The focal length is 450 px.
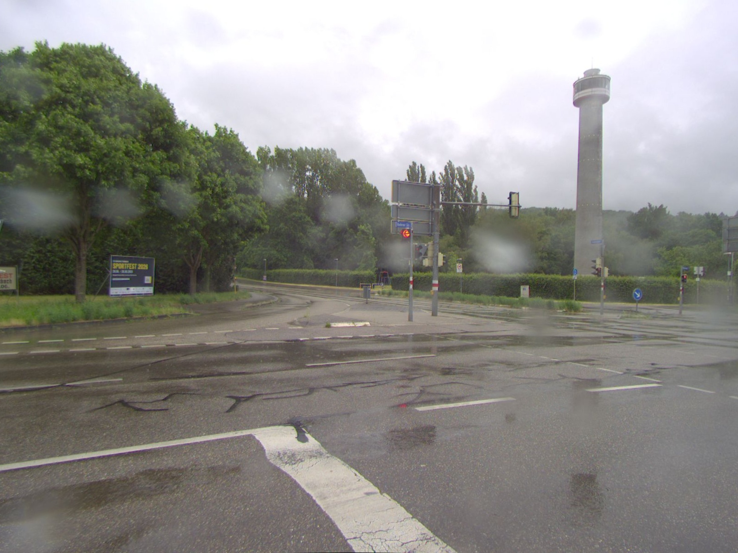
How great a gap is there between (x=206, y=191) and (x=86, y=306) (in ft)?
45.4

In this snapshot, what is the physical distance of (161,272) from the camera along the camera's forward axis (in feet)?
132

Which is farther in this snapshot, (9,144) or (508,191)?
(508,191)

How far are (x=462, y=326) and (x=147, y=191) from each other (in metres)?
15.0

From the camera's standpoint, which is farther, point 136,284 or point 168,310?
point 136,284

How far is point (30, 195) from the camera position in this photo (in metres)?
18.8

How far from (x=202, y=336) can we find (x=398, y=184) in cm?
1274

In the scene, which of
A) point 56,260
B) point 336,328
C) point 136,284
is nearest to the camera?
point 336,328

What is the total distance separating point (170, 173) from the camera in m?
23.5

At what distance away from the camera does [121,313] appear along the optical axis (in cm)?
1618

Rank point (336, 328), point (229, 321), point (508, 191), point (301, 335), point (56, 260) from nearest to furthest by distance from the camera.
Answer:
point (301, 335) → point (336, 328) → point (229, 321) → point (508, 191) → point (56, 260)

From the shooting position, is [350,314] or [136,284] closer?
[350,314]

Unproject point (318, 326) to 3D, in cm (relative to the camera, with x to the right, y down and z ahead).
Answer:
(-157, 148, 1380)

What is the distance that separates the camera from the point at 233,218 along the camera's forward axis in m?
27.8

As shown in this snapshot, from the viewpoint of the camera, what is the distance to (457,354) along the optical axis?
30.8 ft

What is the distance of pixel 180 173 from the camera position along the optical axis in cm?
2321

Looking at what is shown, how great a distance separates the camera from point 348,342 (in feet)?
35.7

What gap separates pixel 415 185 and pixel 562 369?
49.1ft

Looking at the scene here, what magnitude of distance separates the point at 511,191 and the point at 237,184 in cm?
1741

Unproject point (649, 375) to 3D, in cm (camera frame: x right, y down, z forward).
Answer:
(465, 158, 771)

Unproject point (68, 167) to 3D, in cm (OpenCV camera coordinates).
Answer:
(-1186, -412, 1748)

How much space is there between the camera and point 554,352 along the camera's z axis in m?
9.86

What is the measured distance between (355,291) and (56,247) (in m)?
43.0
